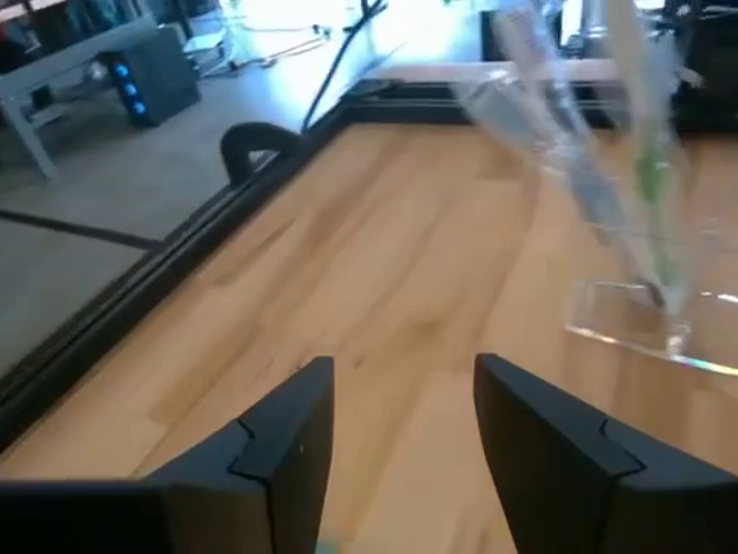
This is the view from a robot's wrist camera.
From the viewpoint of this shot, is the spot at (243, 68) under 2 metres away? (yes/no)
no
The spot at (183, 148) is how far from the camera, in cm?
292.6 centimetres
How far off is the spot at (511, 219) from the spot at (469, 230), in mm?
34 millimetres
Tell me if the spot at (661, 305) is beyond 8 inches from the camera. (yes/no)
yes
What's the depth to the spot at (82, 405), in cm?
32.0 centimetres
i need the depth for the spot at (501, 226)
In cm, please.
38.4 centimetres
